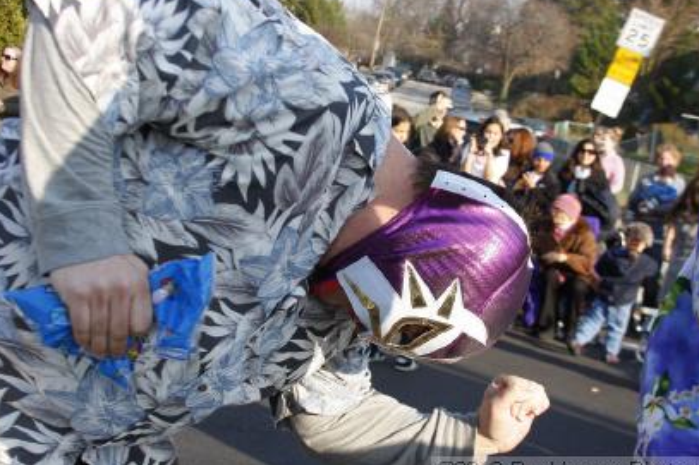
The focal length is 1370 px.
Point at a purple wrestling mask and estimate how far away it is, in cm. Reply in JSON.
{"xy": [438, 271], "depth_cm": 173.8}
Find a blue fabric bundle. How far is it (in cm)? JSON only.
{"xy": [167, 311], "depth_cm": 167.2}
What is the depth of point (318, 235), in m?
1.734
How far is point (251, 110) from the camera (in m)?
1.665
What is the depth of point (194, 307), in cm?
167.4
